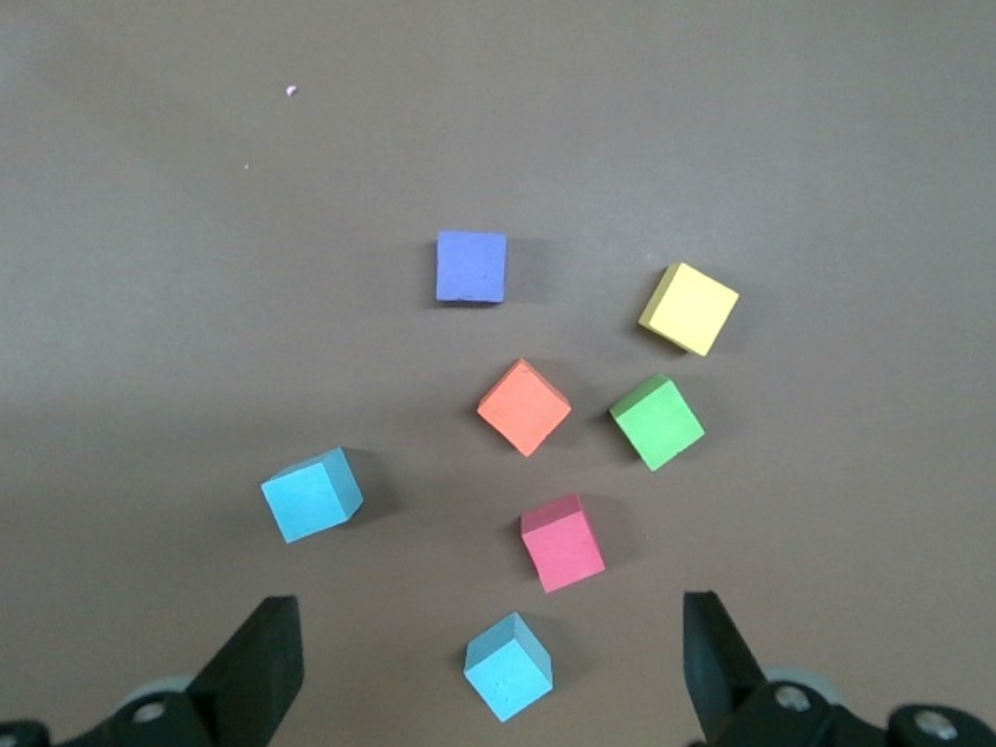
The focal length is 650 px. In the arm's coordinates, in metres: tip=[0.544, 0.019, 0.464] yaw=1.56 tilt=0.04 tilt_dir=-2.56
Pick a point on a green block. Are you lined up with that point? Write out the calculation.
Green block: at (654, 417)
Spot straight below the gripper: (530, 395)
Error right in the image ≈ 0.107 m
Error up in the image ≈ -0.020 m
Image right, in the arm's axes = (cos(yaw), sin(yaw)) = (cos(1.56), sin(1.56)) = (0.011, 1.000)
Image up, in the arm's axes = (-sin(yaw), cos(yaw)) = (-1.000, 0.011)
Move = error right × image right + error up × image up = 0.107 × (0.011, 1.000) + (-0.020) × (-1.000, 0.011) = (0.021, 0.107) m
Goal = tip + move = (0.544, 0.019) + (0.021, 0.107) = (0.565, 0.126) m
Distance to move = √(0.021² + 0.107²) = 0.109 m
Lined up (within 0.02 m)? 0.109 ≥ 0.02, so no
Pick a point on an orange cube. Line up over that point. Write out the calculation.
Orange cube: at (523, 405)
Spot straight below the gripper: (530, 395)
Error right in the image ≈ -0.007 m
Error up in the image ≈ -0.008 m
Image right, in the arm's axes = (cos(yaw), sin(yaw)) = (cos(1.56), sin(1.56)) = (0.011, 1.000)
Image up, in the arm's axes = (-sin(yaw), cos(yaw)) = (-1.000, 0.011)
Move = error right × image right + error up × image up = -0.007 × (0.011, 1.000) + (-0.008) × (-1.000, 0.011) = (0.008, -0.007) m
Goal = tip + move = (0.544, 0.019) + (0.008, -0.007) = (0.552, 0.012) m
Distance to move = √(0.008² + (-0.007)²) = 0.011 m
Already lined up (within 0.02 m)? 0.011 < 0.02, so yes
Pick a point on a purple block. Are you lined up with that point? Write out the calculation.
Purple block: at (471, 257)
Spot straight below the gripper: (530, 395)
Error right in the image ≈ -0.049 m
Error up in the image ≈ 0.120 m
Image right, in the arm's axes = (cos(yaw), sin(yaw)) = (cos(1.56), sin(1.56)) = (0.011, 1.000)
Image up, in the arm's axes = (-sin(yaw), cos(yaw)) = (-1.000, 0.011)
Move = error right × image right + error up × image up = -0.049 × (0.011, 1.000) + 0.120 × (-1.000, 0.011) = (-0.121, -0.048) m
Goal = tip + move = (0.544, 0.019) + (-0.121, -0.048) = (0.423, -0.029) m
Distance to move = √((-0.121)² + (-0.048)²) = 0.130 m
Lined up (within 0.02 m)? 0.130 ≥ 0.02, so no
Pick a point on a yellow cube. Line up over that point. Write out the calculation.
Yellow cube: at (687, 311)
Spot straight below the gripper: (530, 395)
Error right in the image ≈ 0.137 m
Error up in the image ≈ 0.071 m
Image right, in the arm's axes = (cos(yaw), sin(yaw)) = (cos(1.56), sin(1.56)) = (0.011, 1.000)
Image up, in the arm's axes = (-sin(yaw), cos(yaw)) = (-1.000, 0.011)
Move = error right × image right + error up × image up = 0.137 × (0.011, 1.000) + 0.071 × (-1.000, 0.011) = (-0.069, 0.138) m
Goal = tip + move = (0.544, 0.019) + (-0.069, 0.138) = (0.475, 0.157) m
Distance to move = √((-0.069)² + 0.138²) = 0.154 m
Already lined up (within 0.02 m)? 0.154 ≥ 0.02, so no
